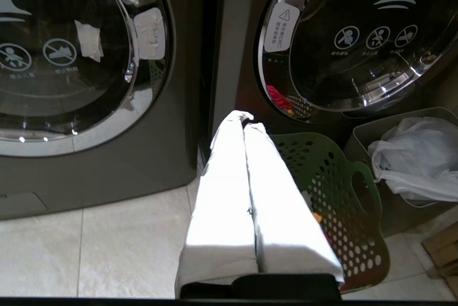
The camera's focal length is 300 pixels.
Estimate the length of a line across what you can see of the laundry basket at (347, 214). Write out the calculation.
Actual span ~ 37.4 cm
Opposite edges: (310, 132), (379, 282)
Span in the image = sqrt((379 - 310)**2 + (282 - 132)**2) = 165 px
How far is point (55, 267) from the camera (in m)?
0.813
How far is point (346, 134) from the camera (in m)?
0.870
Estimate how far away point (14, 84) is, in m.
0.545
